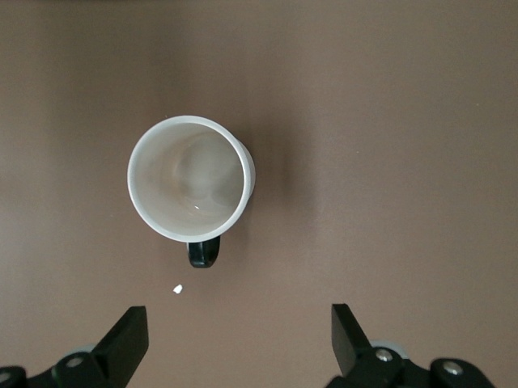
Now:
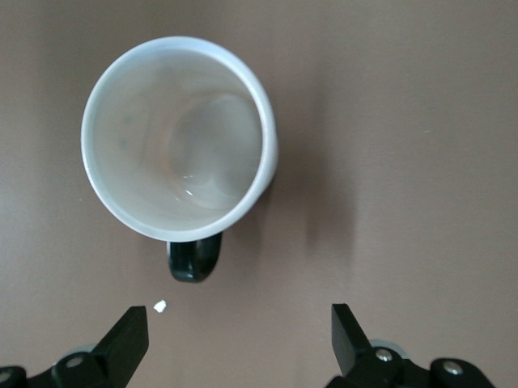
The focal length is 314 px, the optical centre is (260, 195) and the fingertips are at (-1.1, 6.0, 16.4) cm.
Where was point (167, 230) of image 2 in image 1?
[186, 235]
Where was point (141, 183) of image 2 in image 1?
[163, 204]
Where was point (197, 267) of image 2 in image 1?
[207, 257]
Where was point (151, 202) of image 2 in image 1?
[172, 216]
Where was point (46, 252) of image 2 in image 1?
[88, 256]
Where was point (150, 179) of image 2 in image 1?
[167, 199]
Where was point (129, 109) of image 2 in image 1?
[153, 156]
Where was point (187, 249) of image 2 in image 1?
[200, 245]
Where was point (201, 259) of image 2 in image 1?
[208, 251]
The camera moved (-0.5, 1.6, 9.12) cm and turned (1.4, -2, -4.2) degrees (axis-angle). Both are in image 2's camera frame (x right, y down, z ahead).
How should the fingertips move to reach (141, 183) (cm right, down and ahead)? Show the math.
In image 1: (163, 204)
Lens distortion: small
Corrected for the turn = (163, 204) rotated by (-1.4, 2, 4.2) degrees = (174, 205)
Disparity in x = 174 - 141 = 33 px
Pixels from centre = 174 - 260 = -86 px
Depth = (focal length × move right - pixels from centre × move ahead) / disparity = (314 × (-0.5) - (-86) × 9.12) / 33 = (-157 - (-784.32)) / 33 = 627.32 / 33 = 19.0 cm
Right of the camera = (x - centre x) × depth / focal length = (141 - 260) × 19.0 / 314 = -7.2 cm
Down from the camera = (y - centre y) × depth / focal length = (183 - 195) × 19.0 / 314 = -0.7 cm
Offset = (right, down, depth) - fingertips = (-7.2, -0.7, 19.0) - (-1.1, 6.0, 16.4) = (-6.1, -6.7, 2.6) cm
Would closing now pinch that exact spot? no
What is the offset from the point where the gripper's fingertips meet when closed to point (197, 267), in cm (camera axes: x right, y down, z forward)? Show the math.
In image 1: (207, 257)
Lens distortion: small
Corrected for the turn = (207, 257) rotated by (-1.4, 2, 4.2) degrees = (213, 261)
Disparity in x = 213 - 197 = 16 px
Pixels from centre = 213 - 260 = -47 px
Depth = (focal length × move right - pixels from centre × move ahead) / disparity = (314 × (-0.5) - (-47) × 9.12) / 16 = (-157 - (-428.64)) / 16 = 271.64 / 16 = 17.0 cm
Right of the camera = (x - centre x) × depth / focal length = (197 - 260) × 17.0 / 314 = -3.4 cm
Down from the camera = (y - centre y) × depth / focal length = (267 - 195) × 17.0 / 314 = 3.9 cm
Offset = (right, down, depth) - fingertips = (-3.4, 3.9, 17.0) - (-1.1, 6.0, 16.4) = (-2.3, -2.1, 0.6) cm
Would closing now pinch that exact spot? no
